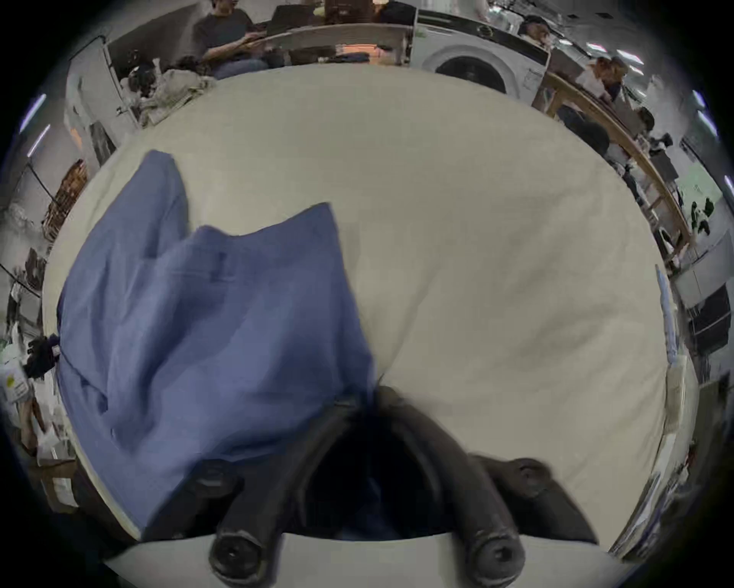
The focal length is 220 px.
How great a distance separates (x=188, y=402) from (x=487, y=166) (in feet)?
1.049

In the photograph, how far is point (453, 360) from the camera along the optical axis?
0.107 metres

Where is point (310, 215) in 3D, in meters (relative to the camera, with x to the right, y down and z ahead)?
(-0.038, -0.053, 0.137)

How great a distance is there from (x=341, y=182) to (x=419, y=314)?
0.115m

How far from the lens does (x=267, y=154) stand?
0.174m

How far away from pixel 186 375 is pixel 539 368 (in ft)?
0.755

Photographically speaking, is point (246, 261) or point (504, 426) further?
point (246, 261)

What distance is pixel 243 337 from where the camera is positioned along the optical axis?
0.115m

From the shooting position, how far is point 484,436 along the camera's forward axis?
0.297 ft

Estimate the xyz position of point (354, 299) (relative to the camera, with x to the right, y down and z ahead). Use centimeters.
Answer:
(-0.7, 0.3, 11.8)

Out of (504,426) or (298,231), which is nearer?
(504,426)

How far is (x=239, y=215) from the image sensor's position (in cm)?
14.3

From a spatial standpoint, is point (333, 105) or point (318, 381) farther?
point (333, 105)

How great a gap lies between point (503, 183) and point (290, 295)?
207 mm

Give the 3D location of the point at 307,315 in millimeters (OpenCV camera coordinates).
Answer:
(-32, 11, 114)

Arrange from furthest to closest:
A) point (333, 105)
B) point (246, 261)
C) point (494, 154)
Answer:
point (333, 105) → point (494, 154) → point (246, 261)

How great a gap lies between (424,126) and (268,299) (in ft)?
0.807

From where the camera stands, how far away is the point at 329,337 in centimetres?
11.1

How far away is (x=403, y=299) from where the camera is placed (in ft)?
0.391

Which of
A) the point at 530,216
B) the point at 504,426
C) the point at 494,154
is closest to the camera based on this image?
the point at 504,426

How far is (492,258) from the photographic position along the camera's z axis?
130 millimetres

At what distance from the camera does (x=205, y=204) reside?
0.150 m

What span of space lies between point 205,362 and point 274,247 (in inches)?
3.48
